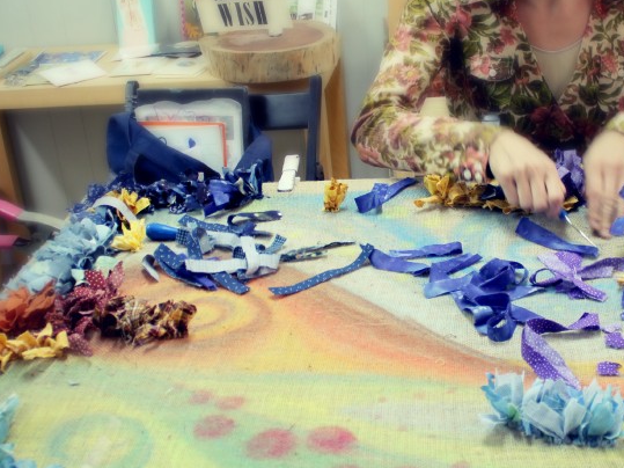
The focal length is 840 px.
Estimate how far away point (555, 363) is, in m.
0.938
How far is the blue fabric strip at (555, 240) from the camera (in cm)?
121.1
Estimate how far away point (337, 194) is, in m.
1.343
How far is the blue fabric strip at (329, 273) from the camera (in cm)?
112.8
